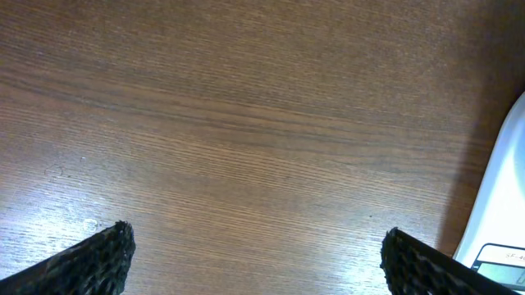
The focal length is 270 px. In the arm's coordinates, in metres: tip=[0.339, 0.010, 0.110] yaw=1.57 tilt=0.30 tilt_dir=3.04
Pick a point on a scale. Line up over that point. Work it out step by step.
Scale: pixel (490, 248)
Spot straight below the gripper: (257, 166)
Gap right in the image ≈ 0.189 m
Gap up in the image ≈ -0.063 m
Image right, in the arm's axes = (cos(yaw), sin(yaw)) = (cos(1.57), sin(1.57)) = (0.001, 1.000)
Image up, in the arm's axes = (-sin(yaw), cos(yaw)) = (-1.000, 0.001)
Move = gap right * image right + gap up * image up = 0.189 * (0.001, 1.000) + (-0.063) * (-1.000, 0.001) = (0.063, 0.189) m
Goal = tip + move = (0.339, 0.010) + (0.063, 0.189) = (0.402, 0.199) m
Distance to move = sqrt(0.063^2 + 0.189^2) = 0.199 m
Lined up already (within 0.02 m)? 0.199 >= 0.02, so no
